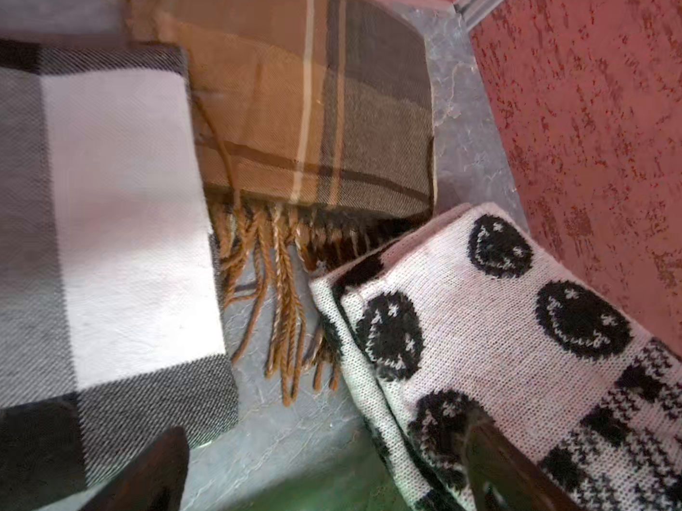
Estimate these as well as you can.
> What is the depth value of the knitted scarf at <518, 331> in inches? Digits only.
10
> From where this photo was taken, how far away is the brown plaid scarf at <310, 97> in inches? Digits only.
10
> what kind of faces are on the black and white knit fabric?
Smiley
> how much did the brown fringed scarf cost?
Can't tell the price of the brown scarf from the photo.
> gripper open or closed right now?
Open, fingers apart
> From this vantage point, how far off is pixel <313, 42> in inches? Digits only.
11
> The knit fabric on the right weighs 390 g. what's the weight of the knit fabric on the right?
It weighs 390 g.
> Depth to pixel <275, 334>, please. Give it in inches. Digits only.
10
